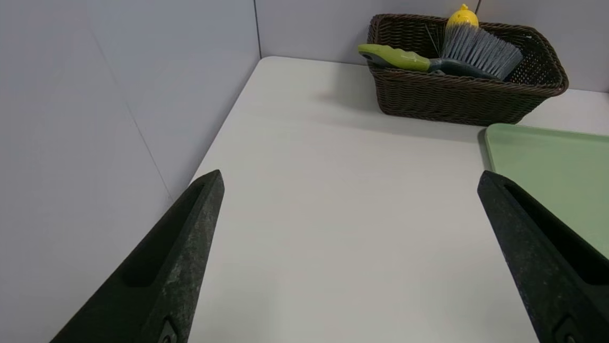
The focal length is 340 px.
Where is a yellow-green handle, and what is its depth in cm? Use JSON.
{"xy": [388, 57], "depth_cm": 49.3}
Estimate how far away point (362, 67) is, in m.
0.69
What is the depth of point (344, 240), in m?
0.42
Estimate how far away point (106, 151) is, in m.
0.33
